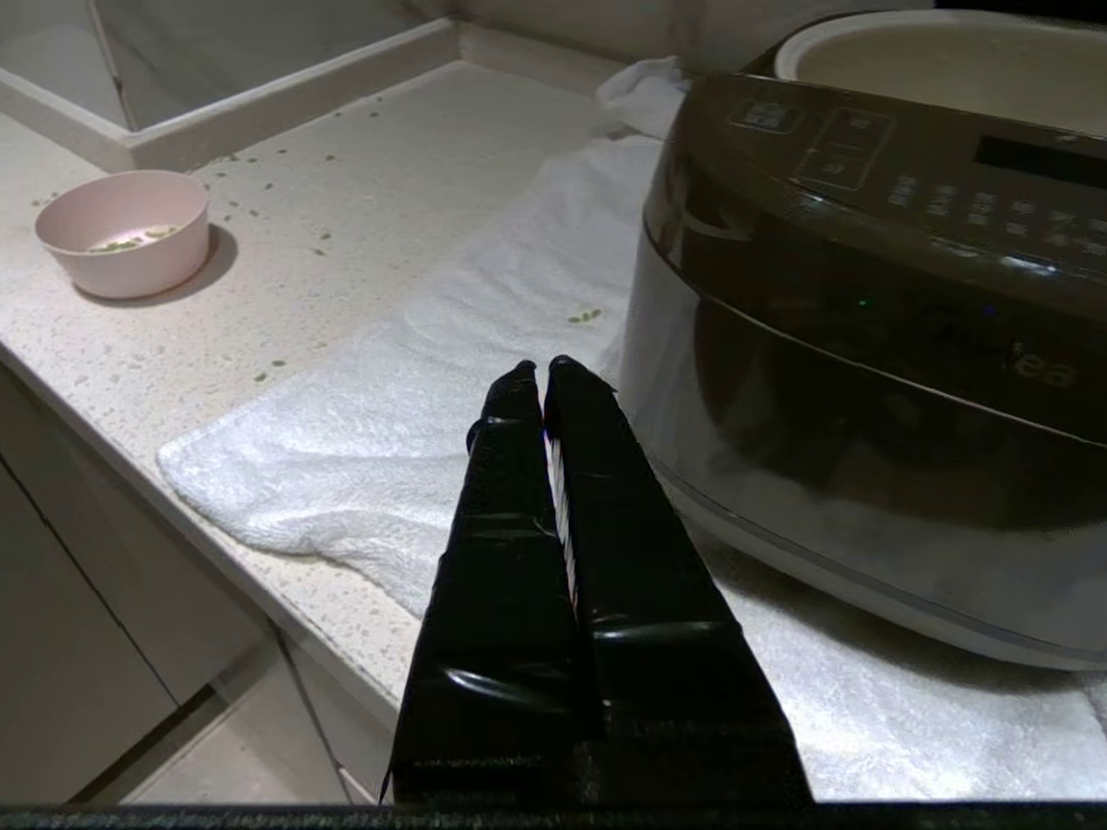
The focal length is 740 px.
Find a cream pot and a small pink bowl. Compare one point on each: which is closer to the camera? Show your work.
Cream pot: at (996, 58), depth ≈ 40.9 cm
Small pink bowl: at (121, 229), depth ≈ 58.7 cm
Depths: 40.9 < 58.7
Closer: cream pot
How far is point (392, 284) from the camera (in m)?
0.54
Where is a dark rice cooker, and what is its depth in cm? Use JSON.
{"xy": [926, 345], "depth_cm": 20.9}
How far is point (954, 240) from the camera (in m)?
0.20
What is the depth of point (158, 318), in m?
0.52
